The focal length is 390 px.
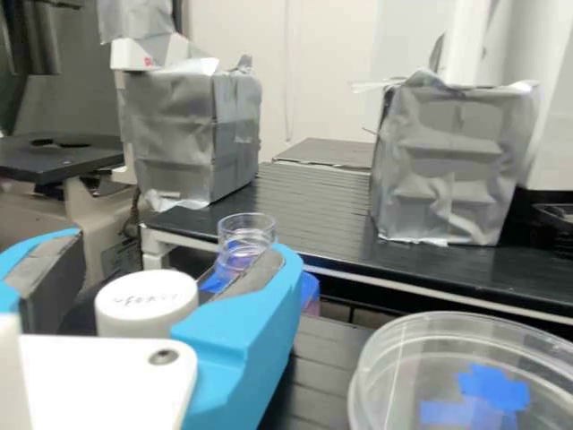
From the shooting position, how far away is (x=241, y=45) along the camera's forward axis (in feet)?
3.803

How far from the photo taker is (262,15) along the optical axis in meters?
1.109

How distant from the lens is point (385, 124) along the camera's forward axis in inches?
11.89

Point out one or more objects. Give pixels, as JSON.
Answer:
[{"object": "white cap", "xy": [146, 299]}]

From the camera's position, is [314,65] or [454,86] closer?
[454,86]

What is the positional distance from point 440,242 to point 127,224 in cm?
33.1

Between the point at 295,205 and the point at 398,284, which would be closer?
the point at 398,284

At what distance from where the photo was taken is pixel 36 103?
3.333 ft

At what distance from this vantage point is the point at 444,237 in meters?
0.298

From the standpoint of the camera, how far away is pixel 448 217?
29.3cm

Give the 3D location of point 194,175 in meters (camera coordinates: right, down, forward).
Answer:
(-0.087, -0.036, 0.355)

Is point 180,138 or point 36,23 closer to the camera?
point 180,138

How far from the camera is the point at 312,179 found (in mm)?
459

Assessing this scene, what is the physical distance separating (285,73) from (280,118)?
5.12 inches

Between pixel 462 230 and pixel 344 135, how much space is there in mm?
873

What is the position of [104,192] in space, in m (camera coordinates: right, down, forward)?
(-0.207, -0.025, 0.438)

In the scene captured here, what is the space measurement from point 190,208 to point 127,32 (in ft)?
0.501

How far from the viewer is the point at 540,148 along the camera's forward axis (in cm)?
28.6
